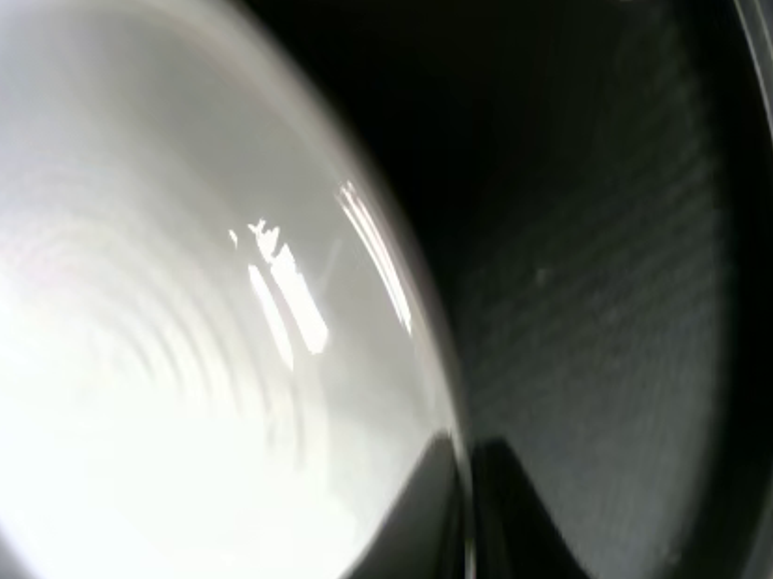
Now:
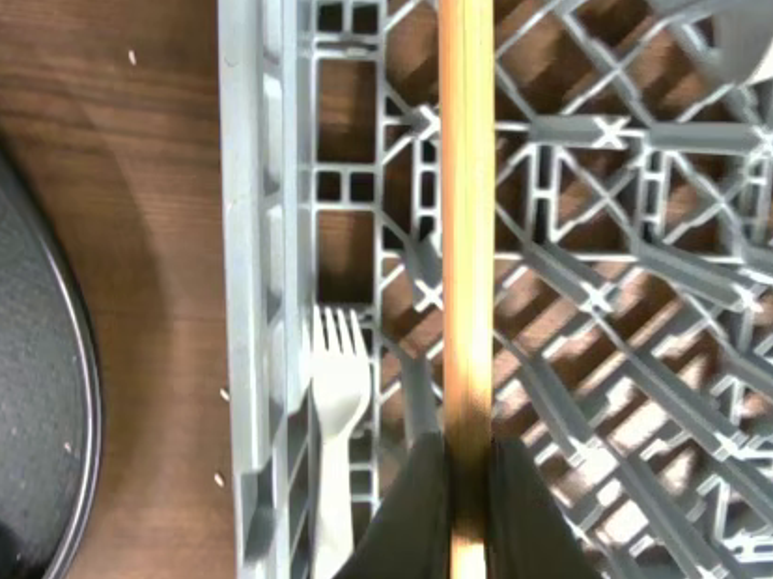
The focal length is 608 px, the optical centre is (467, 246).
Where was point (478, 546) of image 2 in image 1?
moved
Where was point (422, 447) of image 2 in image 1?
on the gripper
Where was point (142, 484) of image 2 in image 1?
out of view
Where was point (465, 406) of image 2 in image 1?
moved
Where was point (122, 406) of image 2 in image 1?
out of view
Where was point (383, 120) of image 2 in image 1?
out of view
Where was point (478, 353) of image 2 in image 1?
moved
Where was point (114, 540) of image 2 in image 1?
out of view
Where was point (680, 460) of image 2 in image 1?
out of view
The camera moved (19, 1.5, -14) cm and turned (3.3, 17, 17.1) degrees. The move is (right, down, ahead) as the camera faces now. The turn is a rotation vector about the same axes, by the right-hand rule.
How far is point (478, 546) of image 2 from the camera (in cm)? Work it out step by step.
Match in image 1: it moved, so can't triangulate
Depth by eye ≈ 8.5 cm
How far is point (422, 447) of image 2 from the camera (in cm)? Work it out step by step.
Match in image 1: it moves with the camera, so can't triangulate
Depth by eye ≈ 8.5 cm
